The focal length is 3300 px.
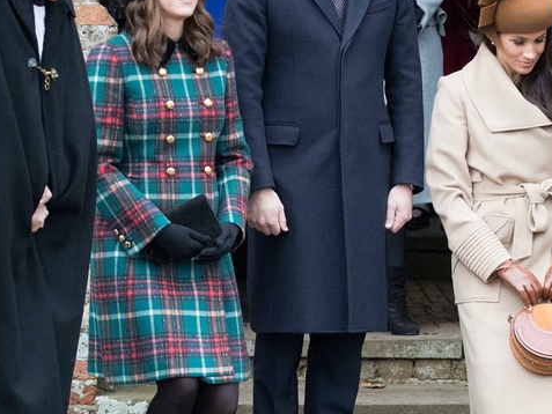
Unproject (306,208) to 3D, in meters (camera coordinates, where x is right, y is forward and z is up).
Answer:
(0.09, 10.36, -0.01)

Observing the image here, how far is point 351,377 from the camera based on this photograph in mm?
10495

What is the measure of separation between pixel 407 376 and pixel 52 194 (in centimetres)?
381

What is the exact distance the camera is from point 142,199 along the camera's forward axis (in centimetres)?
961

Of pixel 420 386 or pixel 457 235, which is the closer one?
pixel 457 235

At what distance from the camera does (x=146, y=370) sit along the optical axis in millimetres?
9620

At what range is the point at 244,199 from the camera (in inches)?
391

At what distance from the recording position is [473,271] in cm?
1033

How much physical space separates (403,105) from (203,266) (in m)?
1.12

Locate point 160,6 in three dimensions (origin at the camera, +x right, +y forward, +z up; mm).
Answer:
(-341, 9741, 593)

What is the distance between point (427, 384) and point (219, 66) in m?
3.03

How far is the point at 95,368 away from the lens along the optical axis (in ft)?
32.2

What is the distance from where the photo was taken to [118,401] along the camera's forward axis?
39.3 ft

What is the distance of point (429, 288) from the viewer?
51.1 ft

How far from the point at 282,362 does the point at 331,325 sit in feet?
0.91

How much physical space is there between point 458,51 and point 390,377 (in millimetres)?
2595

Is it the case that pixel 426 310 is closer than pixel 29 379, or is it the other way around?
pixel 29 379

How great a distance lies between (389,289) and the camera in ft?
43.2

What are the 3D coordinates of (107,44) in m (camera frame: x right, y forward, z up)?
(-0.50, 9.77, 0.48)

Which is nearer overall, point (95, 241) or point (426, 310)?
point (95, 241)

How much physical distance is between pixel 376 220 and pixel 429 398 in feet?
5.96
